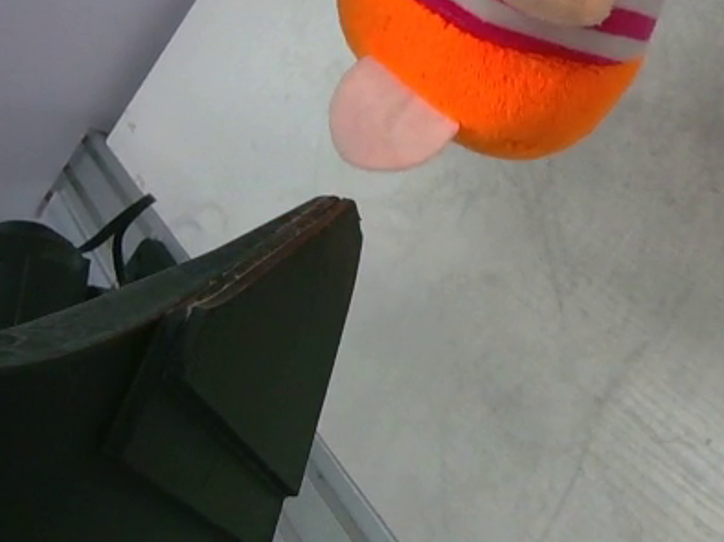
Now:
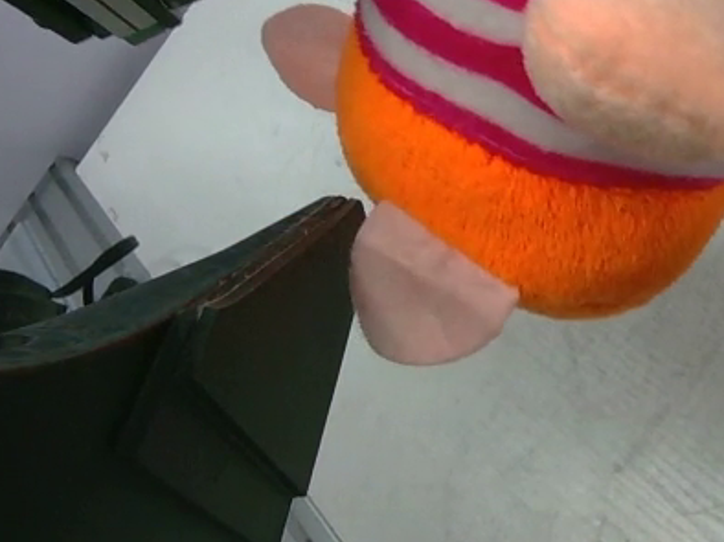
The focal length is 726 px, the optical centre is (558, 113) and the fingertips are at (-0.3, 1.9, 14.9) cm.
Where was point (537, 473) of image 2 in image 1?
[525, 407]
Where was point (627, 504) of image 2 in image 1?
[606, 434]
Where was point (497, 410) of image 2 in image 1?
[488, 351]
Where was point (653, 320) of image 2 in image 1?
[632, 263]
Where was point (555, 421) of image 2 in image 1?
[542, 360]
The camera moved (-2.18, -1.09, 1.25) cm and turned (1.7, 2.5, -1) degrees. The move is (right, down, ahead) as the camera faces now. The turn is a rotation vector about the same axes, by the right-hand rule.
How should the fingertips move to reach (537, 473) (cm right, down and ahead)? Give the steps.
Same point in image 1: (525, 407)
Lens distortion: small
With the camera's turn undone = (525, 407) rotated by (-1.7, -2.5, 1) degrees = (487, 432)
Disparity in x = 487 - 537 = -50 px
Pixels from centre = 487 - 558 = -71 px
Depth = (focal length * move right - pixels from centre * move ahead) / disparity = (726 * (-2.18) - (-71) * 1.25) / (-50) = (-1582.68 - (-88.75)) / (-50) = -1493.93 / (-50) = 29.9 cm
Right of the camera = (x - centre x) * depth / focal length = (537 - 558) * 29.9 / 726 = -0.9 cm
Down from the camera = (y - centre y) * depth / focal length = (473 - 113) * 29.9 / 726 = 14.8 cm
From the fingertips = (right, down, depth) - fingertips = (-0.9, 14.8, 29.9) - (-0.3, 1.9, 14.9) = (-0.6, 12.9, 15.0) cm
If I closed now, would that point be between the fingertips? no
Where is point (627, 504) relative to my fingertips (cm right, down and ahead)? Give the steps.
Same point in image 1: (606, 434)
Lens distortion: small
With the camera's turn undone = (606, 434) rotated by (-1.7, -2.5, 1) degrees = (569, 460)
Disparity in x = 569 - 627 = -58 px
Pixels from centre = 569 - 558 = 11 px
Depth = (focal length * move right - pixels from centre * move ahead) / disparity = (726 * (-2.18) - 11 * 1.25) / (-58) = (-1582.68 - 13.75) / (-58) = -1596.43 / (-58) = 27.5 cm
Right of the camera = (x - centre x) * depth / focal length = (627 - 558) * 27.5 / 726 = 2.6 cm
Down from the camera = (y - centre y) * depth / focal length = (504 - 113) * 27.5 / 726 = 14.8 cm
From the fingertips = (right, down, depth) - fingertips = (2.6, 14.8, 27.5) - (-0.3, 1.9, 14.9) = (2.9, 12.9, 12.6) cm
If I closed now, would that point be between the fingertips? no
